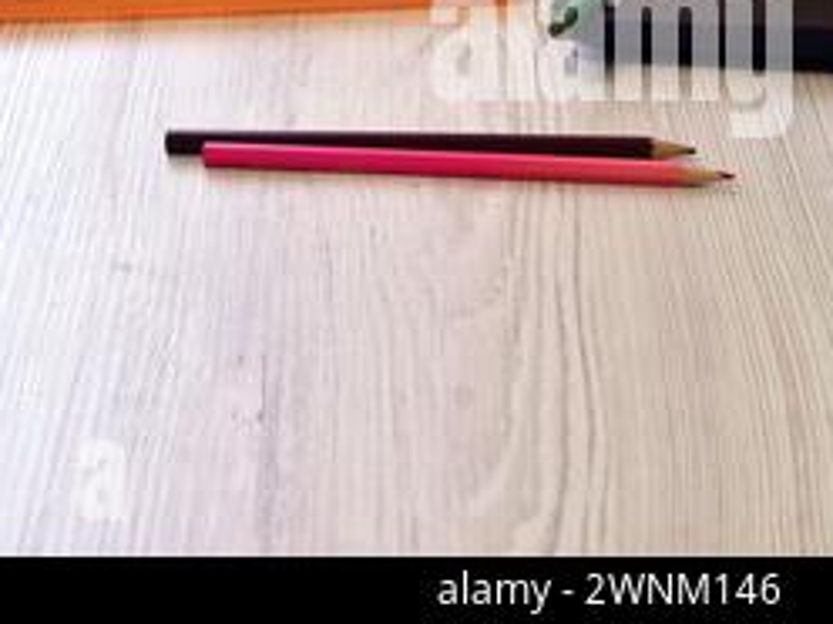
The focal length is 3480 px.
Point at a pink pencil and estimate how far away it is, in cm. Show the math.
Position in the image: (458, 166)
Opposite edges: (203, 152), (727, 179)
Apparent size = √((727 − 203)² + (179 − 152)²) = 525 px
True size ≈ 17.3 cm
Depth = focal length × true size / apparent size = 3480 × 17.3 / 525 = 114.7 cm
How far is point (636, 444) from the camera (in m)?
1.025
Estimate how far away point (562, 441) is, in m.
1.028
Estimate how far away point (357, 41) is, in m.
1.242
